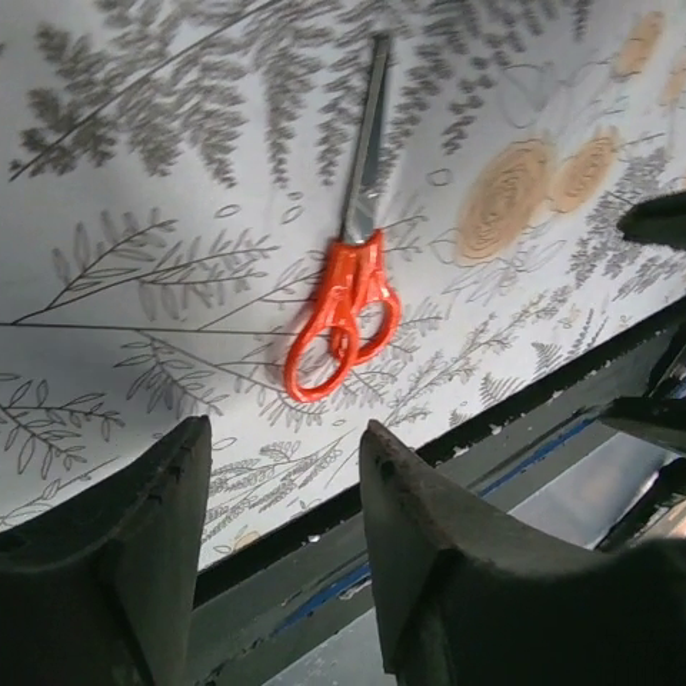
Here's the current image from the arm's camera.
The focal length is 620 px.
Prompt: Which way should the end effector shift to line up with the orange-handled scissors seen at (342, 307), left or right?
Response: right

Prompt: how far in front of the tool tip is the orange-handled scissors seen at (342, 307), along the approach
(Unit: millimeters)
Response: 27

